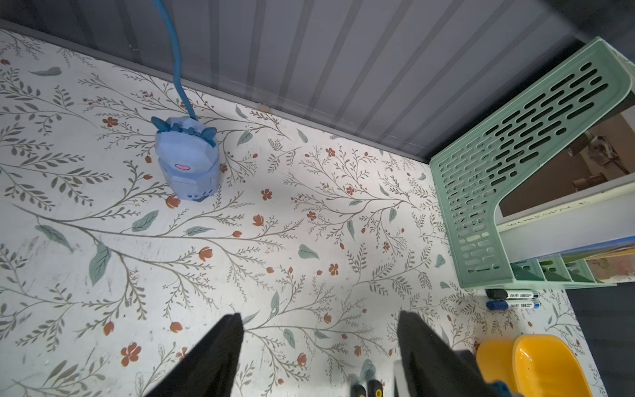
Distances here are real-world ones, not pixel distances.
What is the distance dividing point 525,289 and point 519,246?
0.152 metres

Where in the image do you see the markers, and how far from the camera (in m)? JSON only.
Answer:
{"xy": [523, 294], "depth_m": 0.425}

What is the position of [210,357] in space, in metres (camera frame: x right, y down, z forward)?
(-0.034, 0.047, 0.070)

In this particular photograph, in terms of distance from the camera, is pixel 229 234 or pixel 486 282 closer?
pixel 229 234

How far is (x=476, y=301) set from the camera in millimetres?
394

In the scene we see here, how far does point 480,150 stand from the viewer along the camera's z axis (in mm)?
393

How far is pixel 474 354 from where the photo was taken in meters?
0.354

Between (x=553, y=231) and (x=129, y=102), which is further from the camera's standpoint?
(x=553, y=231)

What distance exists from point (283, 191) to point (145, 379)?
0.237 metres

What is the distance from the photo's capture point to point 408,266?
0.368 m

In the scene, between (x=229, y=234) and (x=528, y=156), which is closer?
(x=229, y=234)

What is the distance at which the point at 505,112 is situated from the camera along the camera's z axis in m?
0.363

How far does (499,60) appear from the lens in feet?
1.070

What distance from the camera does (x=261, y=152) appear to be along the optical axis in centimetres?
34.4

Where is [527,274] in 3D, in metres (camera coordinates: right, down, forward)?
(0.351, 0.118, 0.369)

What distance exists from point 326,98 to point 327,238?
23.1 cm

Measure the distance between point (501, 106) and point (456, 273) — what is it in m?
0.289

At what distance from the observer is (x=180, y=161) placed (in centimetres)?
21.6
